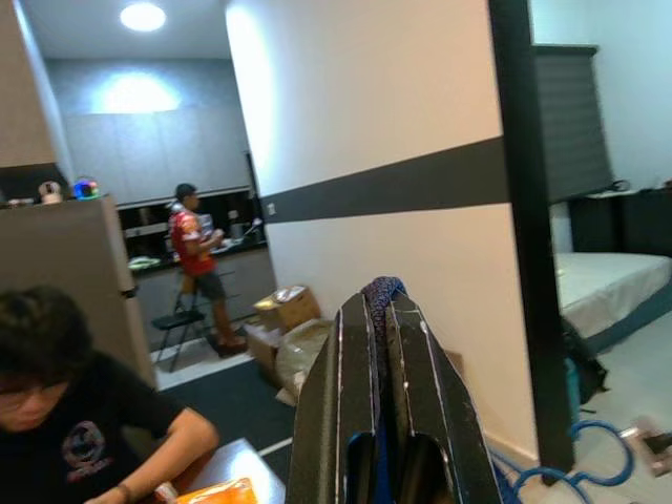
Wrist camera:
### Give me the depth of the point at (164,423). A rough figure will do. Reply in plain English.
Estimated at 89 cm.

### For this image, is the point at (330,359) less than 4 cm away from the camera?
No

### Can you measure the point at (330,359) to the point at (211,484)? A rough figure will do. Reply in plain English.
approx 83 cm

